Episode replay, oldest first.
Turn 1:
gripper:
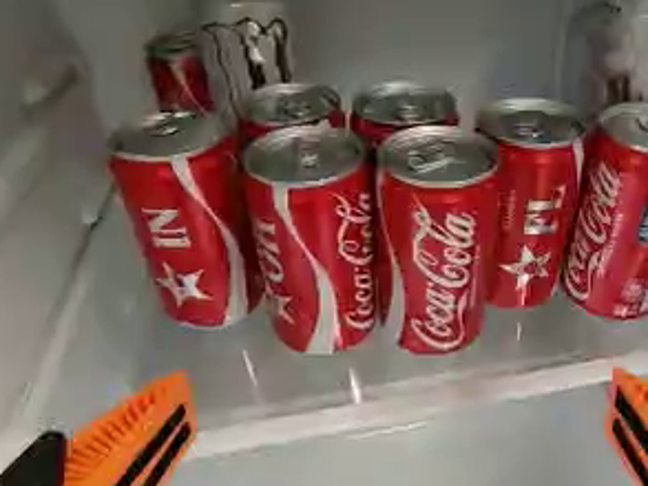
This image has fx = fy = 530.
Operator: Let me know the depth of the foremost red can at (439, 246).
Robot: Approximately 0.221 m
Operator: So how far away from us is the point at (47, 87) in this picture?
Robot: Approximately 0.347 m
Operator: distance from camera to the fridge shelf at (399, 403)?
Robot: Approximately 0.247 m
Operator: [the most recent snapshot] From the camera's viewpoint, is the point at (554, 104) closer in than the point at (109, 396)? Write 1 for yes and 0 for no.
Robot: 1
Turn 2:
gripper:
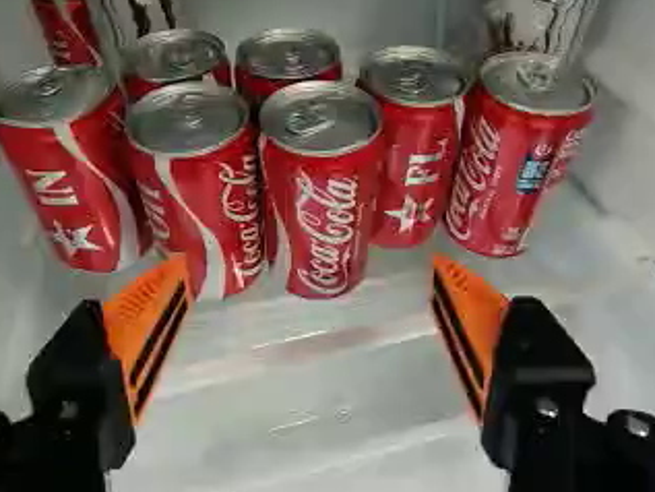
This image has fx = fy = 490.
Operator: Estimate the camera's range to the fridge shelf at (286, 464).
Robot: Approximately 0.398 m
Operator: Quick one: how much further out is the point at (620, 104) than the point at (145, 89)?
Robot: Approximately 0.055 m
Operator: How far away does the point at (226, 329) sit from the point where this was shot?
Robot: Approximately 0.260 m
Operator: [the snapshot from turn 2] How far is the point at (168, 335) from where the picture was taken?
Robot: Approximately 0.178 m
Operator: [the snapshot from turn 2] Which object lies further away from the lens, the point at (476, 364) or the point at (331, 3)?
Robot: The point at (331, 3)
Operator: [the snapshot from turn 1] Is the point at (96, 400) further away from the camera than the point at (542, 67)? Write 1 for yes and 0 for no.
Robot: 0
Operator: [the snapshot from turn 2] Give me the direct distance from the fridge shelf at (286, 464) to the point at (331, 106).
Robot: Approximately 0.293 m
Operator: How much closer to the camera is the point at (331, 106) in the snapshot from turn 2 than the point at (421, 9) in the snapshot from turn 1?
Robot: 0.189 m
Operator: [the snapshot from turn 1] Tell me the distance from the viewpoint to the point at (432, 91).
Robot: Approximately 0.282 m
